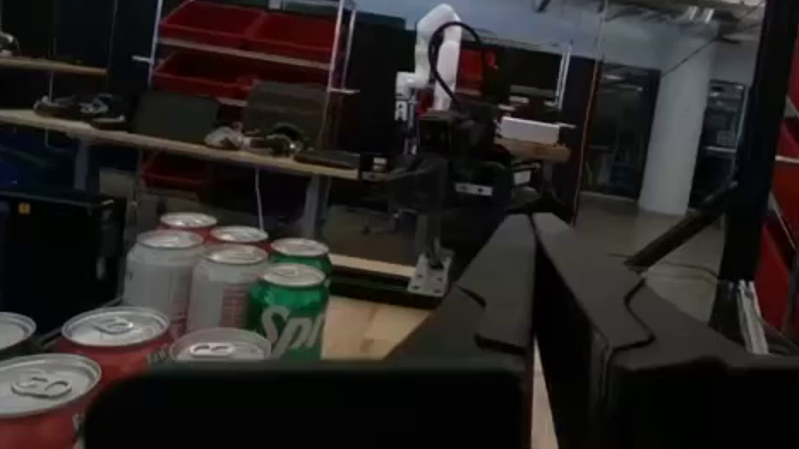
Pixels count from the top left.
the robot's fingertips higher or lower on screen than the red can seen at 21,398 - higher
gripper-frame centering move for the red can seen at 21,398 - left 217 mm, down 139 mm
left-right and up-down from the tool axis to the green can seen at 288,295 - left 158 mm, down 208 mm
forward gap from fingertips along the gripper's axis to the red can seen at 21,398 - 99 mm
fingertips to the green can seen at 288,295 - 381 mm
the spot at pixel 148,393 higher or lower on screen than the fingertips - lower
